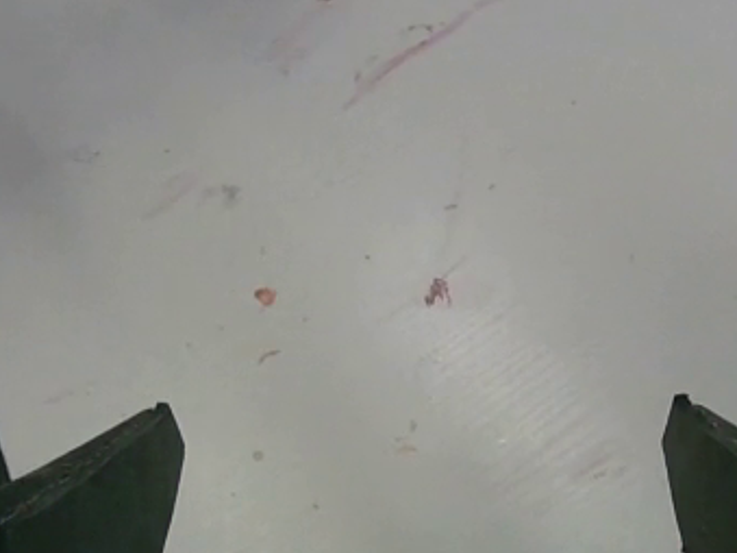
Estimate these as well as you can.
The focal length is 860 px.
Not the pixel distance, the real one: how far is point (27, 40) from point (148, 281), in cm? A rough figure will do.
24
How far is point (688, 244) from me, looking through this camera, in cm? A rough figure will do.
40
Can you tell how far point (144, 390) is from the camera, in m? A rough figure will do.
0.45
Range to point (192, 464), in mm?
422
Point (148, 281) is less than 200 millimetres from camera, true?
No
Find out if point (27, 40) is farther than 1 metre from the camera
No
